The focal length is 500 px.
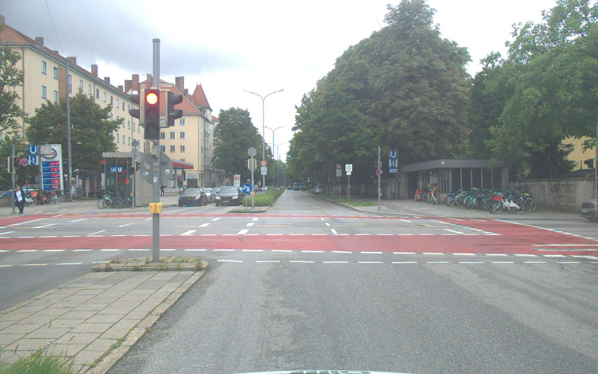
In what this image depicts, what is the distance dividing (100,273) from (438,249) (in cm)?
749

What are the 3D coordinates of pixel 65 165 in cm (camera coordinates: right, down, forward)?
(-2437, -183, 5148)

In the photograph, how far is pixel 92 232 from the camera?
658 inches

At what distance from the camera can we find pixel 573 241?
1379cm

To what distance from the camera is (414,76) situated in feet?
167

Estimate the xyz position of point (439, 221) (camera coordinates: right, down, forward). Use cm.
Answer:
(590, 154, 2196)

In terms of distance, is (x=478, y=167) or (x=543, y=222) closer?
(x=543, y=222)

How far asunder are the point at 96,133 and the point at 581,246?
154 feet

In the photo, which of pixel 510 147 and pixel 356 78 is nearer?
pixel 510 147

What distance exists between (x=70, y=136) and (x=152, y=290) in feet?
140

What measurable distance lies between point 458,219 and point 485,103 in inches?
723

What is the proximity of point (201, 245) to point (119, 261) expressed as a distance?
3.66 meters

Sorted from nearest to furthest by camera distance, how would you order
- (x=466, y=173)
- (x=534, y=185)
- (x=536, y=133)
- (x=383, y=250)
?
(x=383, y=250), (x=536, y=133), (x=534, y=185), (x=466, y=173)

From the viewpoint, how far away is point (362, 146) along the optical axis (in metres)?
52.4

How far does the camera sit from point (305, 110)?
7244 cm

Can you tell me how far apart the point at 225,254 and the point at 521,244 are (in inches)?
301

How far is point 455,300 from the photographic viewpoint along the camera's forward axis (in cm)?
684

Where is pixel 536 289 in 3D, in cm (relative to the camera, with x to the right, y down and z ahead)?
(354, 152, 764)

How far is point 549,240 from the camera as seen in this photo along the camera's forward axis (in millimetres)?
14021

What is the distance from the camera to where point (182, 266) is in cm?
874

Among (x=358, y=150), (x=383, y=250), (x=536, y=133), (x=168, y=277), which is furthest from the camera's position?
(x=358, y=150)

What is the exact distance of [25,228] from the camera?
18809 mm

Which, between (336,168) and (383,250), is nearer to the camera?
(383,250)
